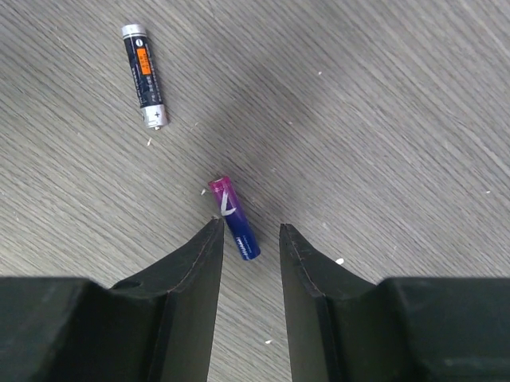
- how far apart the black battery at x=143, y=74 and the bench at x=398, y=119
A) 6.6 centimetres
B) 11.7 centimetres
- B
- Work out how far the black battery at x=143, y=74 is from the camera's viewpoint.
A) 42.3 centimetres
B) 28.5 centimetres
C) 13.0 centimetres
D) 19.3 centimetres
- C
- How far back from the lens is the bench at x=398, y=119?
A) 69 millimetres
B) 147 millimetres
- B
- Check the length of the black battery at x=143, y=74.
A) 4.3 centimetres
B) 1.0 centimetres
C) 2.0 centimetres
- A
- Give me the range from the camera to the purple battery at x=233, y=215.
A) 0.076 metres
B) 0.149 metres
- B
